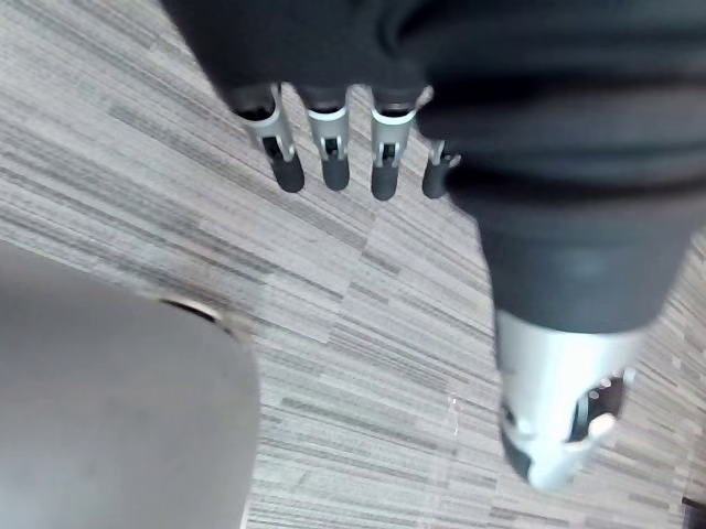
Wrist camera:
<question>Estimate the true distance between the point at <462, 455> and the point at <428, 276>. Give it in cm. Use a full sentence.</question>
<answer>The vector from the point at <462, 455> to the point at <428, 276> has a length of 39.9 cm.</answer>
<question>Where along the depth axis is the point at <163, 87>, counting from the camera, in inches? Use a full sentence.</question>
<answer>From where the picture was taken, the point at <163, 87> is about 19.2 in away.</answer>
